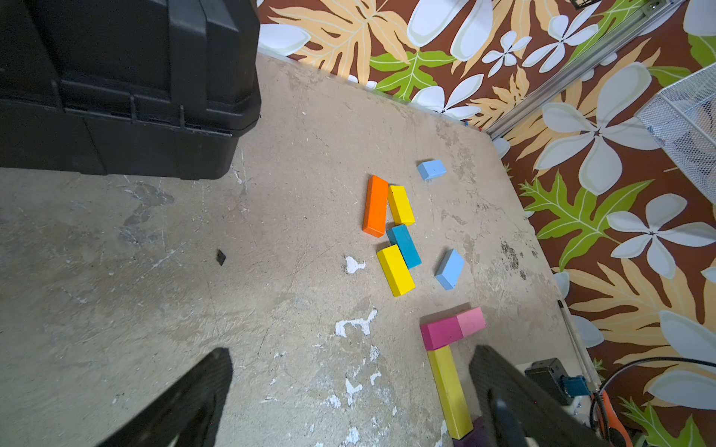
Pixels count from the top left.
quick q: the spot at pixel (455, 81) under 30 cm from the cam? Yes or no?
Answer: no
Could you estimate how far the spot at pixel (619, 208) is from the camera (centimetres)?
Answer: Depth: 55.3 cm.
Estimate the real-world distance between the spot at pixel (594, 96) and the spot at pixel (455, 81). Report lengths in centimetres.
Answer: Around 33.6 cm, point to point.
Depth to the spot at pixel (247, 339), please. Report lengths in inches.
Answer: 9.1 in from the camera.
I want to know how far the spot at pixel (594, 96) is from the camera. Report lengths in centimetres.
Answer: Approximately 59.5 cm.
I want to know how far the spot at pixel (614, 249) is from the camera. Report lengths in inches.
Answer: It's 21.9 in away.
